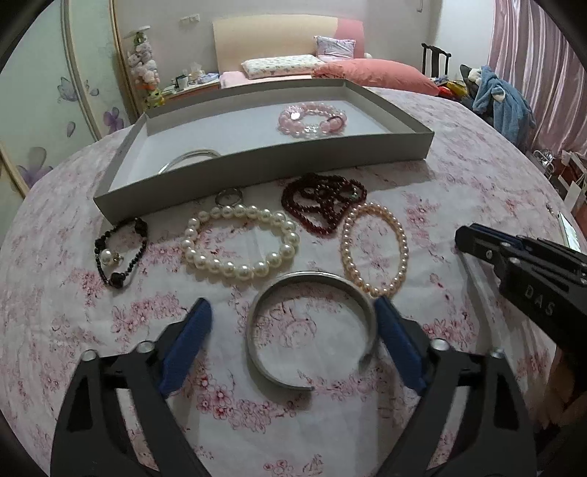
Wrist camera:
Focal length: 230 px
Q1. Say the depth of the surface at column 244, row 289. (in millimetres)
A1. 127 mm

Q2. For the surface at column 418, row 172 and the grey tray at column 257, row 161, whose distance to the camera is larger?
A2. the surface at column 418, row 172

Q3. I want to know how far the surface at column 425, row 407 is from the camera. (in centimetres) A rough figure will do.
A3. 4 cm

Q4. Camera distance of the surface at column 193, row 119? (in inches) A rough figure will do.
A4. 11 in

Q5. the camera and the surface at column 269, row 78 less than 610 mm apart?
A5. nope

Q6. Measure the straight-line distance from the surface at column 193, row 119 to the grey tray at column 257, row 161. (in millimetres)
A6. 201 mm

